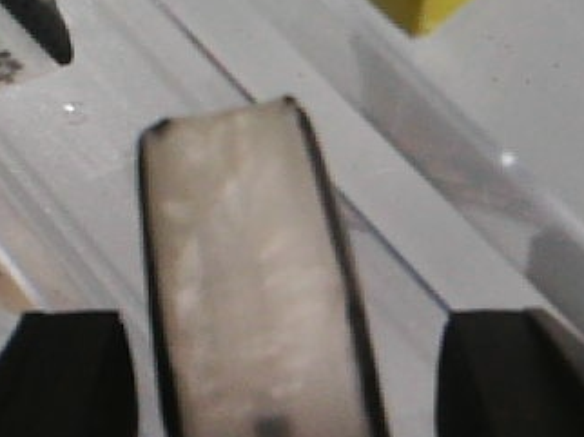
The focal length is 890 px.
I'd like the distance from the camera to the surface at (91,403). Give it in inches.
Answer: 3.8in
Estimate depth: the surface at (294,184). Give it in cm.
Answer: 11.2cm
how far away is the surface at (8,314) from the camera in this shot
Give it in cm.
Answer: 22.2cm
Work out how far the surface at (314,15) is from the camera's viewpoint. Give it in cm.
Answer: 27.7cm
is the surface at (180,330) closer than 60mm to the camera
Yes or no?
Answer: no
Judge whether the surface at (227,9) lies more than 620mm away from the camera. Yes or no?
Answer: no
